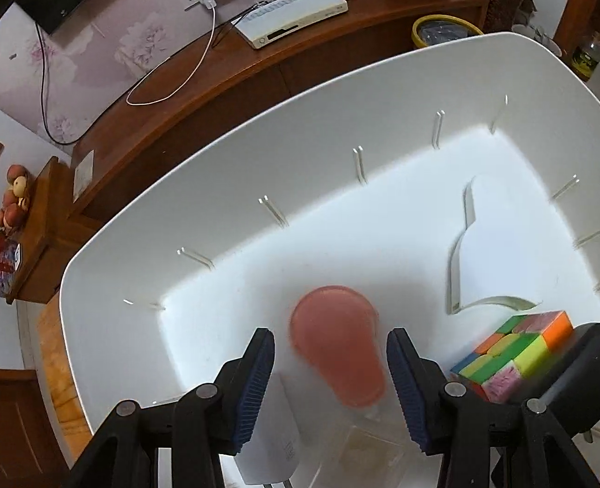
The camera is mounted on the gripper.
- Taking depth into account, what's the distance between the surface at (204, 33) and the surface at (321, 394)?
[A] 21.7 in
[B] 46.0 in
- [B]
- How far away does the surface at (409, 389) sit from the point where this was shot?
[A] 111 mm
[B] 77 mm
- [B]
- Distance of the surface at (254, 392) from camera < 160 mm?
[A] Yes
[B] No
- [A]
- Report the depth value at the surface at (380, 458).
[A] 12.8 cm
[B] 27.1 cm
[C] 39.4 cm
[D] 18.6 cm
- [A]
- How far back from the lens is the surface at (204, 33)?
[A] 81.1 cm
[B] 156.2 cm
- [A]
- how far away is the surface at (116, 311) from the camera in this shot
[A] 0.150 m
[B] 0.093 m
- [A]
